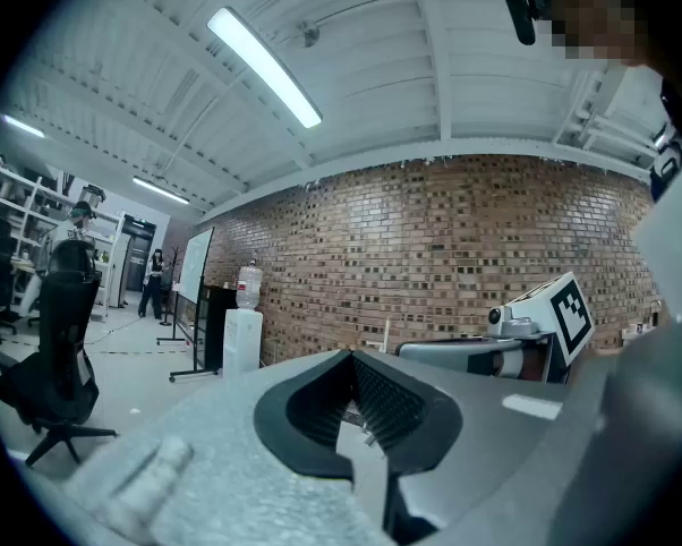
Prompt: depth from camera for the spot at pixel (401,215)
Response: About 138.3 centimetres from the camera.

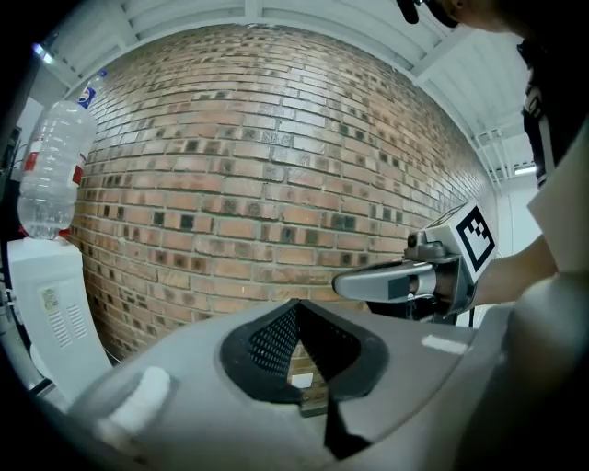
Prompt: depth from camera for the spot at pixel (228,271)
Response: About 37.1 centimetres from the camera.

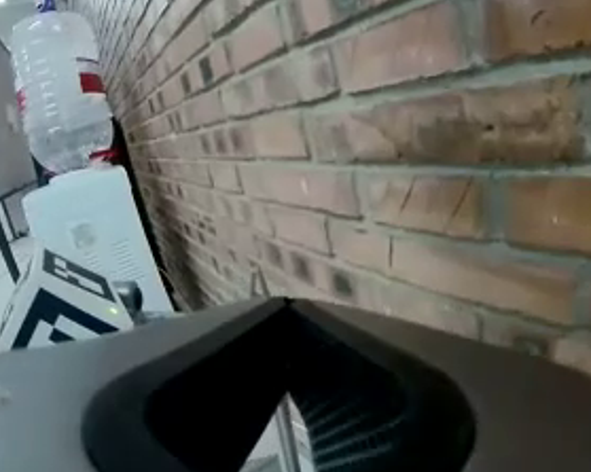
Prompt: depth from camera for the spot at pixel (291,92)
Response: About 30.4 centimetres from the camera.

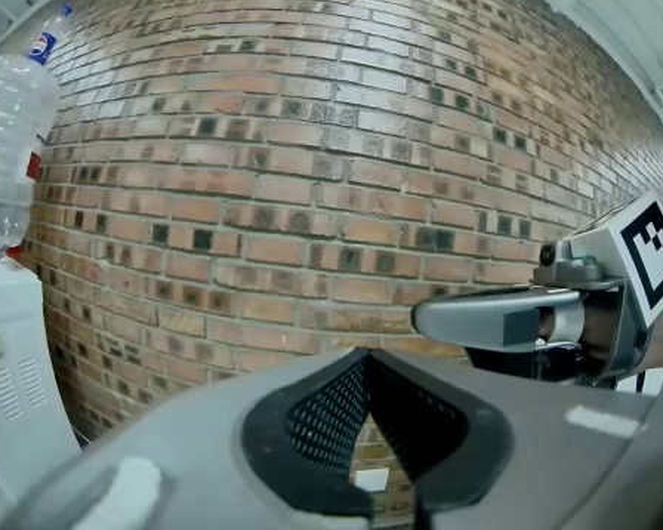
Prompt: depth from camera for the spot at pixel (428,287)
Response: About 44.9 centimetres from the camera.

